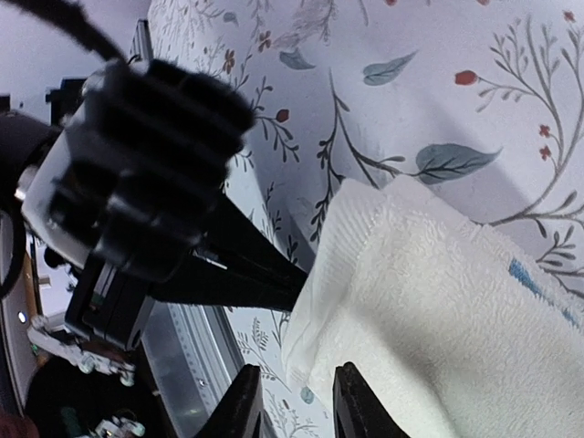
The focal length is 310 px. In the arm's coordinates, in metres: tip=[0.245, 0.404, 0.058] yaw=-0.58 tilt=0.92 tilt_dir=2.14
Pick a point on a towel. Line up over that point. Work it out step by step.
Towel: at (463, 338)
Spot straight below the gripper: (354, 345)
Gap right in the picture ≈ 0.041 m
Gap up in the picture ≈ 0.015 m
Picture right, in the arm's axes = (cos(yaw), sin(yaw)) = (cos(-0.58), sin(-0.58)) = (0.836, -0.548)
Picture up, in the arm's axes = (-sin(yaw), cos(yaw)) = (0.548, 0.836)
Move = gap right * picture right + gap up * picture up = 0.041 * (0.836, -0.548) + 0.015 * (0.548, 0.836) = (0.042, -0.010) m
Goal = tip + move = (0.245, 0.404) + (0.042, -0.010) = (0.287, 0.394) m
Distance to move = sqrt(0.042^2 + (-0.010)^2) = 0.043 m
Lined up before the move (within 0.02 m)? 0.043 >= 0.02, so no
